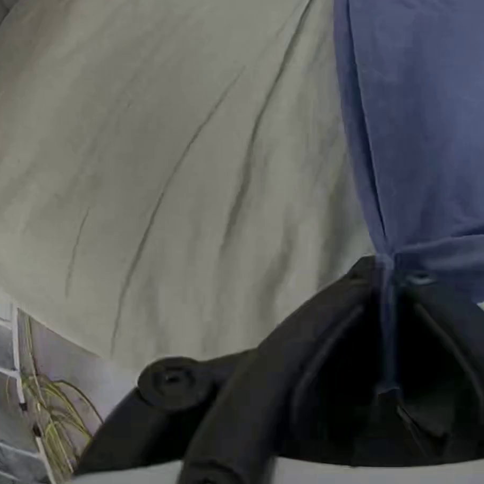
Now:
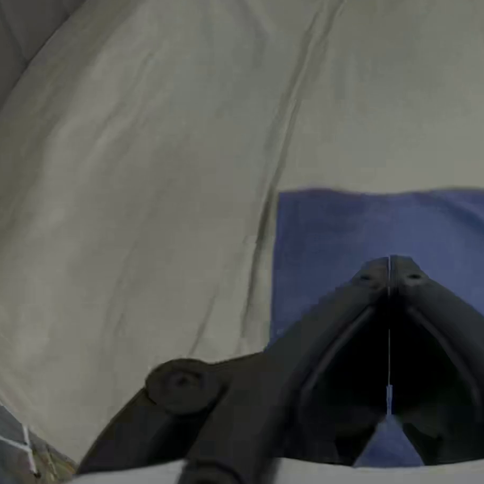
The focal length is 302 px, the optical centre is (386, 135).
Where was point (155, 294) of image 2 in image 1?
[173, 76]
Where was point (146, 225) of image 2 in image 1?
[179, 21]
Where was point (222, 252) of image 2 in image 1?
[258, 35]
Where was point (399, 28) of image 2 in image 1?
out of view
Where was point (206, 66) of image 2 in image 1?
out of view
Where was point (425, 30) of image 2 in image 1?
out of view
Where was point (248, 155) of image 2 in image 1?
out of view
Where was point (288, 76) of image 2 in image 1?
out of view
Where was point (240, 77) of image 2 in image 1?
out of view
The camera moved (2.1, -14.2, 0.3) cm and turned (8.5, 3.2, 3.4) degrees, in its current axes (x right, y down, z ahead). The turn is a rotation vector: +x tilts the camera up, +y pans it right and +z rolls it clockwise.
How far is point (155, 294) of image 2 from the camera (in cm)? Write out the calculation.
Match in image 1: (173, 76)
Lens distortion: too large to triangulate
Estimated depth: about 18.5 cm
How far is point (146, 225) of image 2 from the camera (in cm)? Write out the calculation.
Match in image 1: (179, 21)
Lens distortion: too large to triangulate
Estimated depth: about 21.6 cm
